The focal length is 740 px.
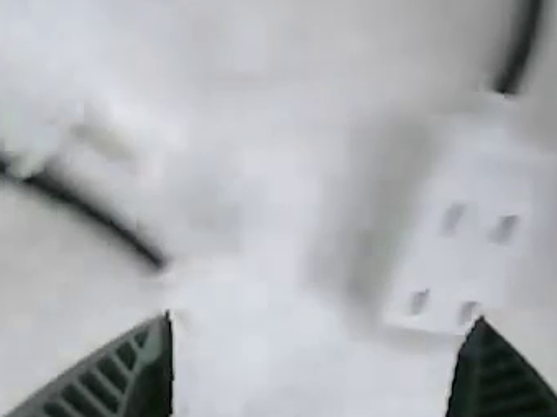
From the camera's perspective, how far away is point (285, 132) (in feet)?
0.556

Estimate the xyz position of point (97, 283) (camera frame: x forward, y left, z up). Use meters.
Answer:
(0.181, 0.045, -0.019)

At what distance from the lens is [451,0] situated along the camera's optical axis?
6.33 inches

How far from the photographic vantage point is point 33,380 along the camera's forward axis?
0.192 meters

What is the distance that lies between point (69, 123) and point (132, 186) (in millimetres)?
20

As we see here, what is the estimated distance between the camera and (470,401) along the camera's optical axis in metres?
0.104

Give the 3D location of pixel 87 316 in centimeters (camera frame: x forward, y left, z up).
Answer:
(18.5, 4.8, -2.7)

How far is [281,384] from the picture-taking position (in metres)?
0.200

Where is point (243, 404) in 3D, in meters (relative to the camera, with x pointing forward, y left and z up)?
(0.202, 0.009, -0.053)

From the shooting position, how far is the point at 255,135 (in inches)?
6.66

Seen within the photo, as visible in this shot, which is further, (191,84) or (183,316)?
(183,316)

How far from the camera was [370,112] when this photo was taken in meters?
0.170

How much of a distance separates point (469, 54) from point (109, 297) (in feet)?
0.336

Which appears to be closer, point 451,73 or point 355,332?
point 451,73

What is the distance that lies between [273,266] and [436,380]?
57mm

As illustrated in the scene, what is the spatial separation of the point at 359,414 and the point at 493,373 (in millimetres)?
103

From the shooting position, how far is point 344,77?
0.166 m

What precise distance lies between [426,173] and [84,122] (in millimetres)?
80

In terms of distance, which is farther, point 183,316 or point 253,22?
point 183,316

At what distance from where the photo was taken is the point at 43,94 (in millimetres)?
159
